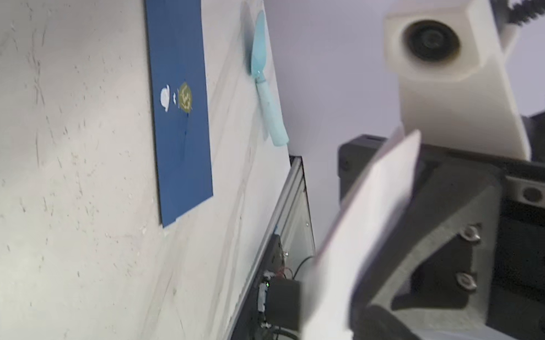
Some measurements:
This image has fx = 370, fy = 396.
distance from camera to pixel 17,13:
18 centimetres
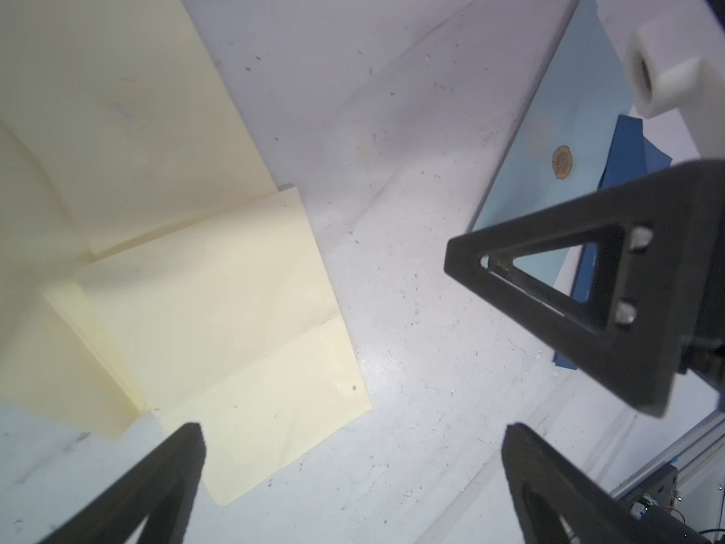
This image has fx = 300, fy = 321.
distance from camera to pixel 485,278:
12 centimetres
